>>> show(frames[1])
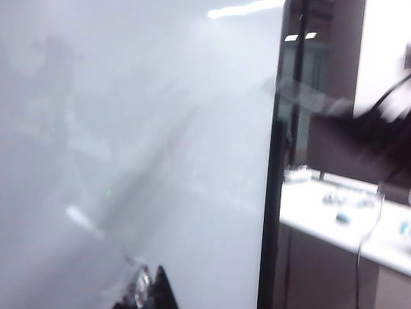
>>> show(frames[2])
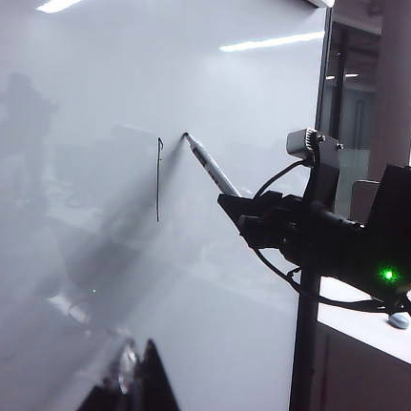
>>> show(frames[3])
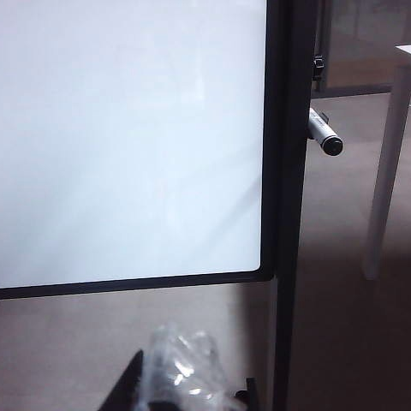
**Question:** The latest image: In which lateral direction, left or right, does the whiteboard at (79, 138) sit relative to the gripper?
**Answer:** left

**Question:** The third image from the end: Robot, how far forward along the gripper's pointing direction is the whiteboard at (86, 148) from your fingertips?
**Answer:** around 13.1 in

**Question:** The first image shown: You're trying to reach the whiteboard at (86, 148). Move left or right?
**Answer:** left

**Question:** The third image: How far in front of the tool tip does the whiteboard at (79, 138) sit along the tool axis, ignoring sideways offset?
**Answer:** around 11.0 in

